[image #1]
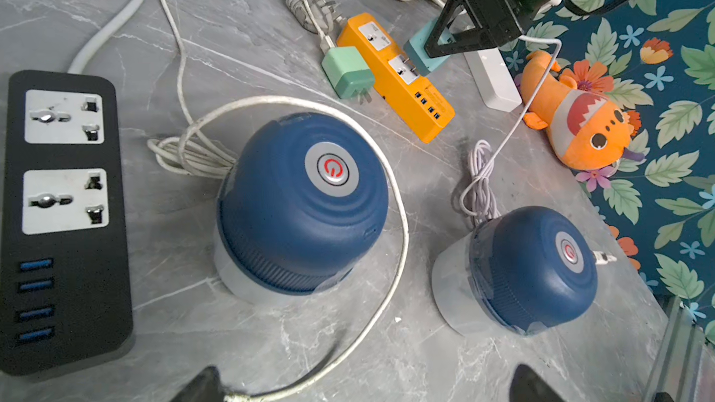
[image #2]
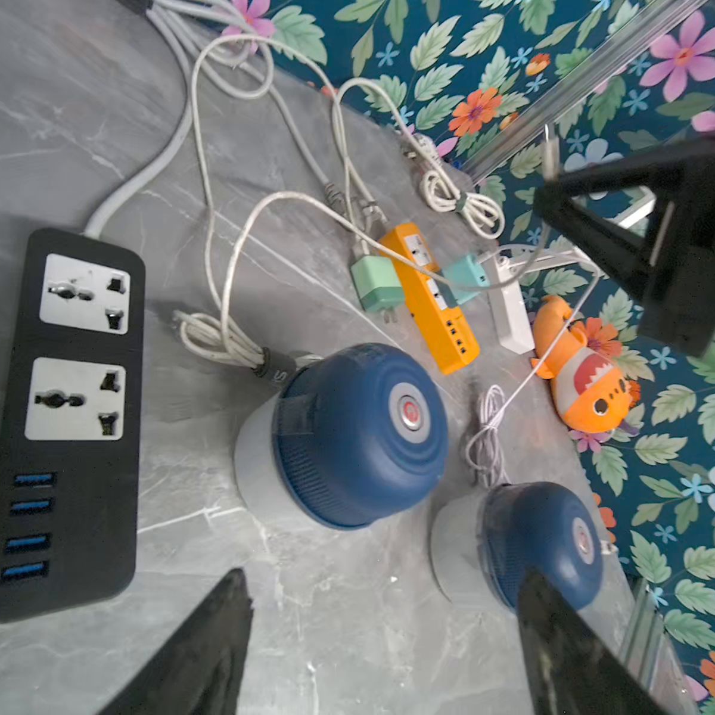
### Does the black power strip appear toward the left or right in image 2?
left

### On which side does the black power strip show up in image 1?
left

